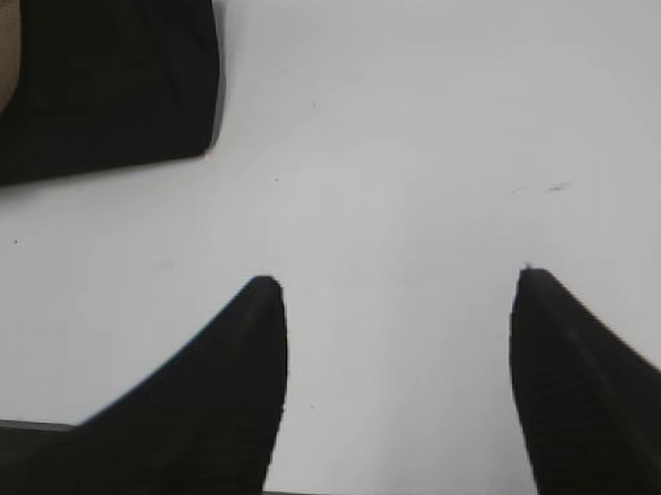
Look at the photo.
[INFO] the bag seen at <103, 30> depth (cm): 35.5
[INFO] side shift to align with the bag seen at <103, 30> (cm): 15.8 to the left
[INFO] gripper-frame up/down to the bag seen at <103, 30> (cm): 0.6 up
